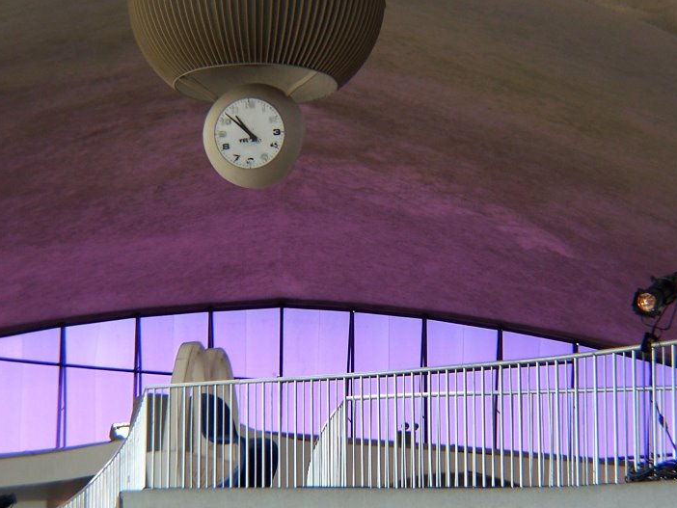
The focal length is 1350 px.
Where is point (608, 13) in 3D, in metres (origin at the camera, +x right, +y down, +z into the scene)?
(3.17, -2.82, 15.81)

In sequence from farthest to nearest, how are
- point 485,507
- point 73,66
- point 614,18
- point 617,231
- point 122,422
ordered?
point 122,422
point 617,231
point 73,66
point 614,18
point 485,507

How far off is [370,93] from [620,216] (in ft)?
15.8

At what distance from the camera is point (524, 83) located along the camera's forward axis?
1881 cm

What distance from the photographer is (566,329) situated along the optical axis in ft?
95.9

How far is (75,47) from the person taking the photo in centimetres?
1861

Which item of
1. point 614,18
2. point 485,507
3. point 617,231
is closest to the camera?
point 485,507

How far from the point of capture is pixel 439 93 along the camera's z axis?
20.2 m

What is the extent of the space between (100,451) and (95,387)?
163 inches

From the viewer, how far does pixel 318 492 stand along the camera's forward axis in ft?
48.1

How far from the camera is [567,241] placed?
2450 centimetres

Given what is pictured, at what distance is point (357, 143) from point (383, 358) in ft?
28.2

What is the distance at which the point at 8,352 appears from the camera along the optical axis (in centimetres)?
2980

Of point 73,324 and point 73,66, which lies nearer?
point 73,66

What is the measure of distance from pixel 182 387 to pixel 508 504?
5.70 m

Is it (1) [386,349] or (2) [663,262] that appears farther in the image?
(1) [386,349]

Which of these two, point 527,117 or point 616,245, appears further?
point 616,245

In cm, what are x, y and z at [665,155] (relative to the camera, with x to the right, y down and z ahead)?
(474, -142, 1952)

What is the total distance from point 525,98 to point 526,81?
686mm

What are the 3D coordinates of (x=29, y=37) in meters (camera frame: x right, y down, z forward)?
(-4.06, -2.85, 17.71)

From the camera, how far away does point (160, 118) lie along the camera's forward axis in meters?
22.1

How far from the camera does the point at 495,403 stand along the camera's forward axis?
2916 cm

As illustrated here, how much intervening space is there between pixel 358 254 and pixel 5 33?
12362 millimetres
